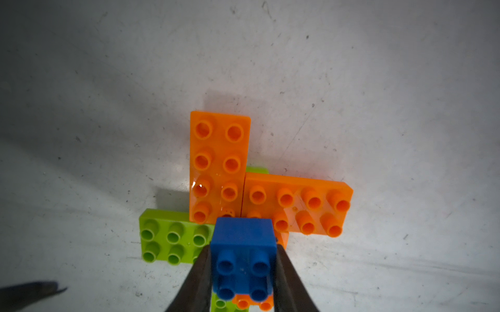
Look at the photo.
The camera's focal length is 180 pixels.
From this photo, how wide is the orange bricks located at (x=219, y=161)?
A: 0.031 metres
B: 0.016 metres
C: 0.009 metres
A: 0.031 metres
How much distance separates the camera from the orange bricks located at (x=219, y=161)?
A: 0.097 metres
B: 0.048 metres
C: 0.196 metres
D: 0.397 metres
A: 0.097 metres
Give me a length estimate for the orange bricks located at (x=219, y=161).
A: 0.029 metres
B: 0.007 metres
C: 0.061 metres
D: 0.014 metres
C: 0.061 metres
